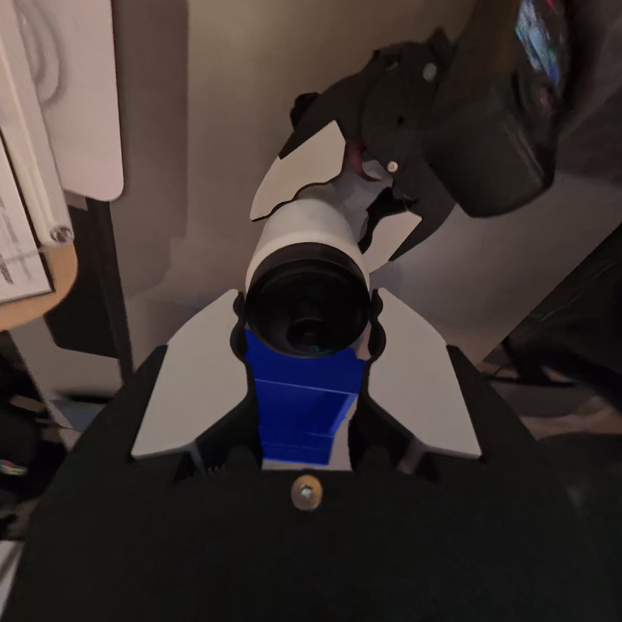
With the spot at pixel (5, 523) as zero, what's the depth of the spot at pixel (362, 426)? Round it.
Around -118 cm.
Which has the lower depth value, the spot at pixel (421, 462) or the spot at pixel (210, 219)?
The spot at pixel (421, 462).
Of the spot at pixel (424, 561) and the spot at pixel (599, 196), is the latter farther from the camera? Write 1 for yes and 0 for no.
1
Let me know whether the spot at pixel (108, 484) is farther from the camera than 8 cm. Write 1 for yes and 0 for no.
0
